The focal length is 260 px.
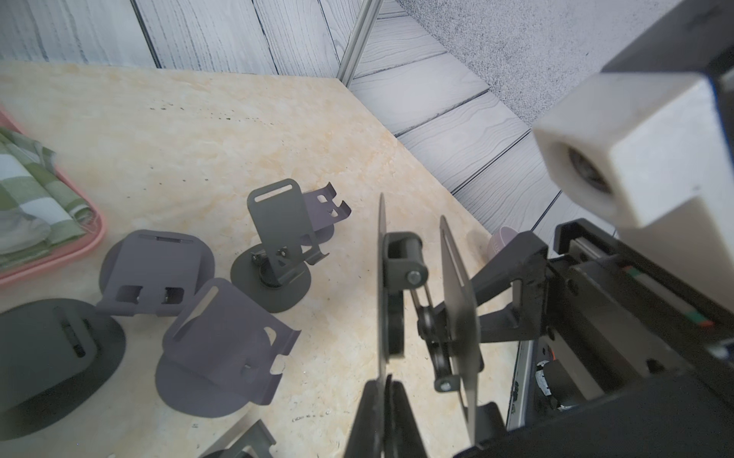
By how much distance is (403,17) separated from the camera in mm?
607

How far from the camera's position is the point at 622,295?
96 mm

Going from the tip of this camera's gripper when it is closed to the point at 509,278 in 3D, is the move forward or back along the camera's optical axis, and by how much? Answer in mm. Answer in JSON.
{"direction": "forward", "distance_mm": 34}

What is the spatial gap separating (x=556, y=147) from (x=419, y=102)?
0.660 m

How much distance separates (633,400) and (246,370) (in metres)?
0.211

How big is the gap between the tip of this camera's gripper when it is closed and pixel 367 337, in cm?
22.6

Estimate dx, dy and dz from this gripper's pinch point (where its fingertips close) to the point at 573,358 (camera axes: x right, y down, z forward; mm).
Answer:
(99, 4, 34)

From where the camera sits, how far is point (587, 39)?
467mm

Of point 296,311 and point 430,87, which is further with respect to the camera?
point 430,87

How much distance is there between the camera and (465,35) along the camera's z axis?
1.845 feet

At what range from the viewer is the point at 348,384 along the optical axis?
0.271 meters

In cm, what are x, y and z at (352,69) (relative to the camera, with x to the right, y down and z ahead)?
(-6.2, -44.0, 69.6)

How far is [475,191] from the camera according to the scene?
665 millimetres

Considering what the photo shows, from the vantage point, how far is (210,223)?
29.1 cm

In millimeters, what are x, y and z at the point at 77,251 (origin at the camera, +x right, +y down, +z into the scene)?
(-244, 7, 210)

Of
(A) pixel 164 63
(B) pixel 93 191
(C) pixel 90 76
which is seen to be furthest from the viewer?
(A) pixel 164 63

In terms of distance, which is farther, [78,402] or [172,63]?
[172,63]

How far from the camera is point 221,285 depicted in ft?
0.626

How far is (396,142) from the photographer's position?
67.1 centimetres

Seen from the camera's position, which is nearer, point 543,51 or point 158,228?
point 158,228

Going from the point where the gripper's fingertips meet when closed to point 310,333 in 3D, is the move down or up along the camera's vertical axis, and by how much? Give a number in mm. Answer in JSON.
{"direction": "down", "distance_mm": 42}

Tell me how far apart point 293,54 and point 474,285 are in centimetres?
64.5

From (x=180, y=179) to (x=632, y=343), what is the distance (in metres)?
0.399

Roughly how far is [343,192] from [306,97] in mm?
262

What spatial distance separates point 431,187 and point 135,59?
565 mm

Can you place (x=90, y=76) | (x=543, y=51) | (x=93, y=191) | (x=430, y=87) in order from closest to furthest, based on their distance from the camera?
1. (x=93, y=191)
2. (x=90, y=76)
3. (x=543, y=51)
4. (x=430, y=87)

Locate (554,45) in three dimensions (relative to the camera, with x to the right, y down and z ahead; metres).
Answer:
(0.344, -0.356, 0.494)
